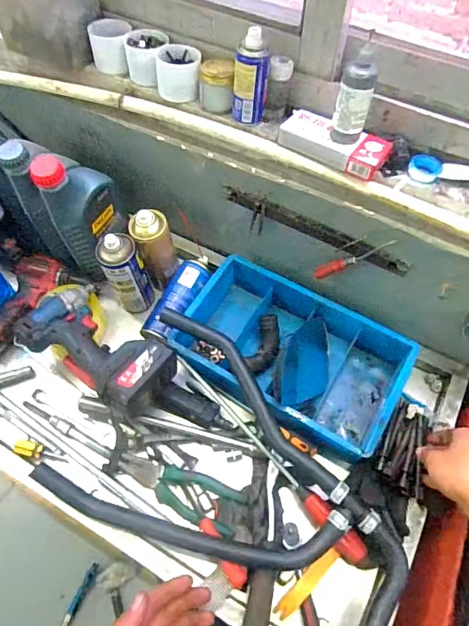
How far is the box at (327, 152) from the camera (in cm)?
57.5
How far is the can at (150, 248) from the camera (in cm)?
75.9
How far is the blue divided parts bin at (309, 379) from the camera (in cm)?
72.1
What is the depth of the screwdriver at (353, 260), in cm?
63.9
